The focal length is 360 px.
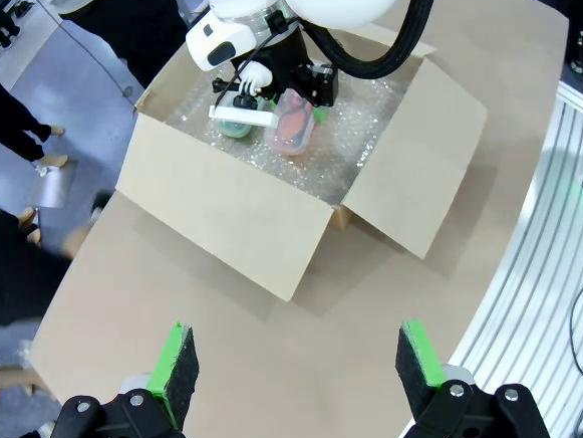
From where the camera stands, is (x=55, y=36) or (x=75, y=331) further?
(x=55, y=36)

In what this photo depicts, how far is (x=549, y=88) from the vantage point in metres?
0.51

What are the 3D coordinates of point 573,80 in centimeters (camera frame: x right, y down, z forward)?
(132.2, -65.7, 124.8)

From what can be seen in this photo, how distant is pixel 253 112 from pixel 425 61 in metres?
0.25

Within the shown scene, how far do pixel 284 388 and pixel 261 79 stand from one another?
1.277 ft

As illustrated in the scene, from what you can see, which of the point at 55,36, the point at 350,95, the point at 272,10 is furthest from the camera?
the point at 55,36

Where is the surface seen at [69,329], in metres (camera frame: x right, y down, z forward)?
(-0.392, 0.192, 0.540)

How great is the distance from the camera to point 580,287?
524 mm

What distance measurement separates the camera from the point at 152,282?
1.759 ft

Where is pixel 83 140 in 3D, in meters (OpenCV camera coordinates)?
(-1.246, -0.485, 1.914)

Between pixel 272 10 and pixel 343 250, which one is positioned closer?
pixel 272 10

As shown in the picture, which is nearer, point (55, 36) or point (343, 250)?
point (343, 250)

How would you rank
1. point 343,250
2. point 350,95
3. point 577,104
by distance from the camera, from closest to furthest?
1. point 343,250
2. point 350,95
3. point 577,104

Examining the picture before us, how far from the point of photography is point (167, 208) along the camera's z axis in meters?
0.50

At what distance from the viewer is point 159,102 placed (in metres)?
0.55

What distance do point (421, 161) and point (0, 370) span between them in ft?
6.15

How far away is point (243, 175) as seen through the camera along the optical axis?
1.485 feet

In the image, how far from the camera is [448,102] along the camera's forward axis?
0.44 m

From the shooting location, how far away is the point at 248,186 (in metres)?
0.45

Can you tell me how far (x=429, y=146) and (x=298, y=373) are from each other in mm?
340

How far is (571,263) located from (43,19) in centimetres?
424.2

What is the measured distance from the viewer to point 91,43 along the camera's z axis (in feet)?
7.33

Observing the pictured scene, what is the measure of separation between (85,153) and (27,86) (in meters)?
1.28
